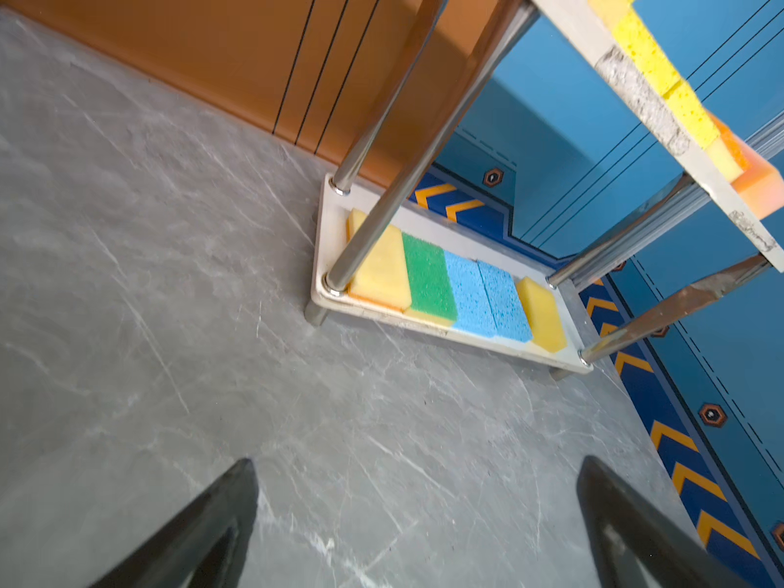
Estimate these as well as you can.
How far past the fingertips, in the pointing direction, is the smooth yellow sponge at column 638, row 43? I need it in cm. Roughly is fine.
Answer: 19 cm.
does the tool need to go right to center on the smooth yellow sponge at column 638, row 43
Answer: Yes.
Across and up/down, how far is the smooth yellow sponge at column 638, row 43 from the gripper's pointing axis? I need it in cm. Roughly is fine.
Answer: 14 cm right / 12 cm up.
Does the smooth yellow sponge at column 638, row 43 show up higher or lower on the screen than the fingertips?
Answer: Higher.
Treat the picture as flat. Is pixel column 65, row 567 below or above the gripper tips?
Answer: Below.
